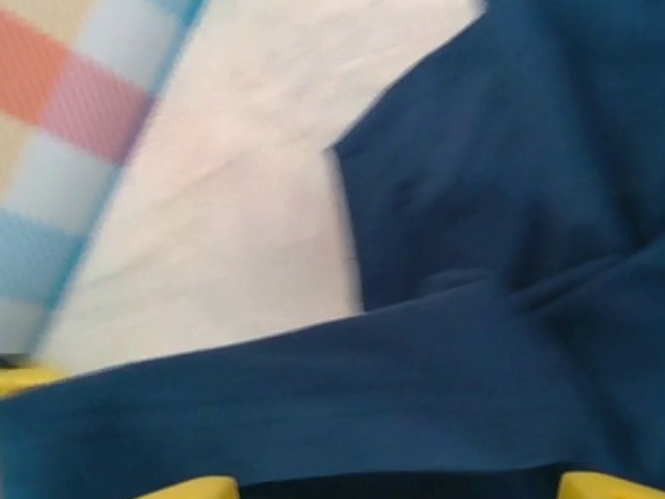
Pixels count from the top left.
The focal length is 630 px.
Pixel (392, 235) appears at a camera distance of 37 cm.
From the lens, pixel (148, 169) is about 62 cm away.
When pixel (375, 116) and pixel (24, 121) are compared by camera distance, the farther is pixel (24, 121).
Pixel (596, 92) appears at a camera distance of 31 cm.
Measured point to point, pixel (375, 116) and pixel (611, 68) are 15 cm apart.
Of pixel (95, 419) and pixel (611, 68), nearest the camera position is pixel (95, 419).
